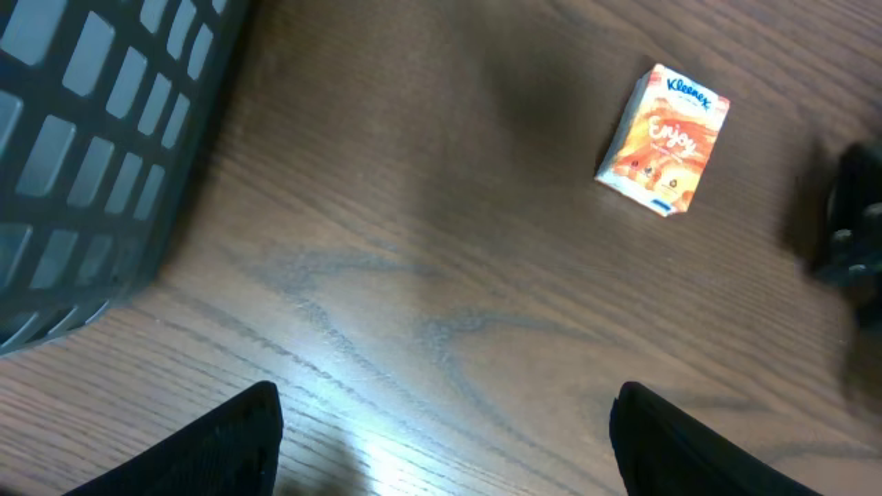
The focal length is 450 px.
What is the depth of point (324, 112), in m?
0.269
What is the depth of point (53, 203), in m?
0.149
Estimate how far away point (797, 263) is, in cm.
28.1
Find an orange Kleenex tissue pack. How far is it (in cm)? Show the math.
Location: (656, 159)
Endpoints: (638, 201), (691, 80)
Span in the image = sqrt((691 - 638)^2 + (201 - 80)^2) = 132 px
True span: about 7.5 cm
Distance = focal length * true span / span in the image = 450 * 7.5 / 132 = 25.6 cm
